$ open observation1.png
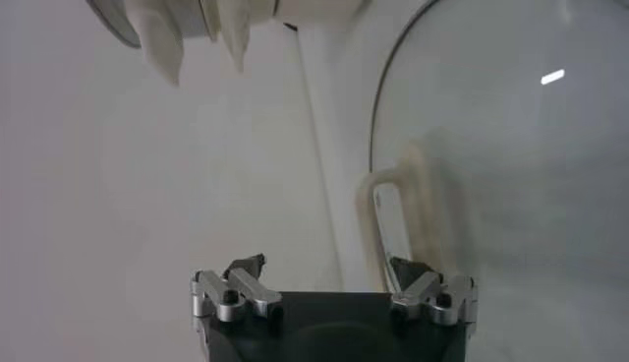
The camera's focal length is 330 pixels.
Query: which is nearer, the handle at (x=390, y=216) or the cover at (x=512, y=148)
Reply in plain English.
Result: Measured from the camera, the closer of the handle at (x=390, y=216) and the cover at (x=512, y=148) is the cover.
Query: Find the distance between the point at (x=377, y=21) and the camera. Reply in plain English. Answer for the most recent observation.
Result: The distance between the lens and the point at (x=377, y=21) is 0.30 m.
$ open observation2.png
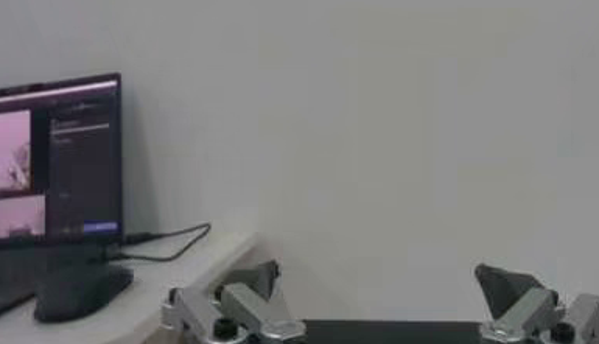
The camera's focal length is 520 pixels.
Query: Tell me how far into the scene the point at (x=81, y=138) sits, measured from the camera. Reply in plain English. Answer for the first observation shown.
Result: Seen from the camera, the point at (x=81, y=138) lies at a depth of 0.53 m.
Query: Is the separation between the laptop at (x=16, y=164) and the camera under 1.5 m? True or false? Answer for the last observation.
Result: true
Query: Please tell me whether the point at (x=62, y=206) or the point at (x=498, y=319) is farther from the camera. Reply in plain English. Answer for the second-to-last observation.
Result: Of the pair the point at (x=62, y=206) and the point at (x=498, y=319), the one farther out is the point at (x=62, y=206).
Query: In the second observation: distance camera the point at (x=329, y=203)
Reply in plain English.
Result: The distance between the camera and the point at (x=329, y=203) comes out to 0.73 m.
